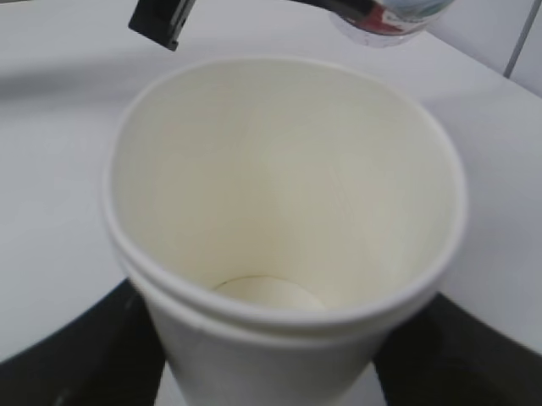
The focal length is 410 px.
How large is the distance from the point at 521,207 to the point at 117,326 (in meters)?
0.270

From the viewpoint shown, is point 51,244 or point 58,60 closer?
point 51,244

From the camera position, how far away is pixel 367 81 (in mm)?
101

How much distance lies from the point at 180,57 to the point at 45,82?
5.28 inches

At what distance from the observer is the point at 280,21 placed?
53.8 centimetres

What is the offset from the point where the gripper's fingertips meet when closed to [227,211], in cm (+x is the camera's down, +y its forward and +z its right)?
(-1.8, 1.0, -1.3)

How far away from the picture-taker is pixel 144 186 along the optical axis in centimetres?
9.6

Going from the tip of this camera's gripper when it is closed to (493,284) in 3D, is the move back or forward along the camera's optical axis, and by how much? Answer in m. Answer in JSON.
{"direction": "forward", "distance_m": 0.102}

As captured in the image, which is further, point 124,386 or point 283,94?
point 283,94

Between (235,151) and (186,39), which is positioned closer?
(235,151)

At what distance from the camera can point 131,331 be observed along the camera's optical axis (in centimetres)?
8.3

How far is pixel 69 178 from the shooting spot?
29.3 centimetres

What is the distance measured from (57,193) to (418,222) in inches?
10.22

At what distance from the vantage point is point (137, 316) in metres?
0.086

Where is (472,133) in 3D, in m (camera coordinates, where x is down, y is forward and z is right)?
(-0.044, 0.341, 0.162)

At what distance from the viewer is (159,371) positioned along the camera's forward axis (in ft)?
0.342

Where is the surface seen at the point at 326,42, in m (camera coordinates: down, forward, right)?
(-0.168, 0.483, 0.062)

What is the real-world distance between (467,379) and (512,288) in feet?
0.608

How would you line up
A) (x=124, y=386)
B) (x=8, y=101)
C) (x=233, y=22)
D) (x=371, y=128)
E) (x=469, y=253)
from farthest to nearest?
(x=233, y=22) > (x=8, y=101) > (x=469, y=253) > (x=371, y=128) > (x=124, y=386)

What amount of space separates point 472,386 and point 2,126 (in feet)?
1.271

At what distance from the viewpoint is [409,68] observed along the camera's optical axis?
0.432 meters

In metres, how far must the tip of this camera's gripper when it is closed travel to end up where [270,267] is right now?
0.032

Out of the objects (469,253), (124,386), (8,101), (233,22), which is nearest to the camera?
(124,386)

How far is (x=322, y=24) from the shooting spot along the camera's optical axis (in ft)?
1.740

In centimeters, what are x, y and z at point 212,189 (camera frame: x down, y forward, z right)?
(0.1, 12.2, -1.8)

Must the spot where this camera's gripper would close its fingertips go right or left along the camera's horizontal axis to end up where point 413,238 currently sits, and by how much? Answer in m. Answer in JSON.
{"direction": "right", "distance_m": 0.033}

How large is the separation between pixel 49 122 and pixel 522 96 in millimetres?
420
